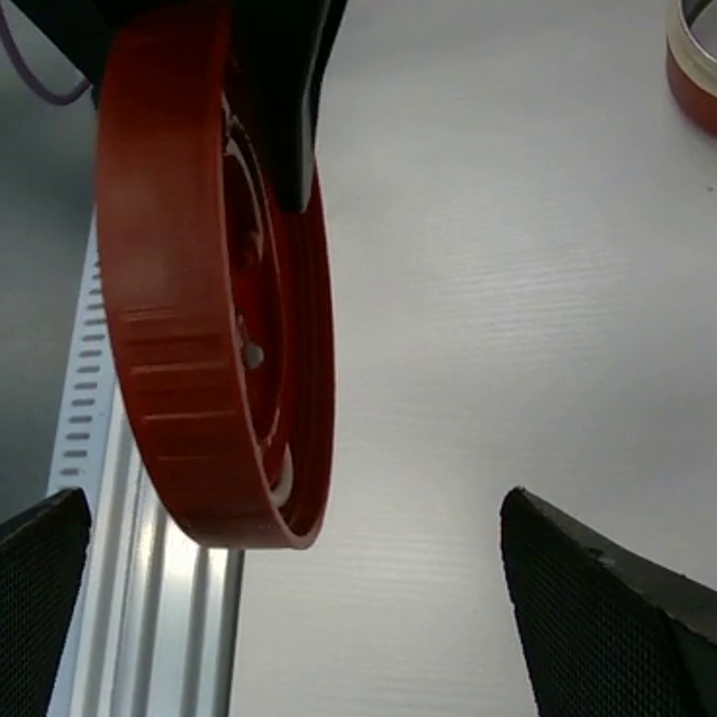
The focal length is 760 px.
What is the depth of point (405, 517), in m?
0.389
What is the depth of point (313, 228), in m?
0.196
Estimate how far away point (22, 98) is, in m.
0.587
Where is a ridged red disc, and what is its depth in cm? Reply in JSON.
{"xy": [214, 278], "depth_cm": 11.1}
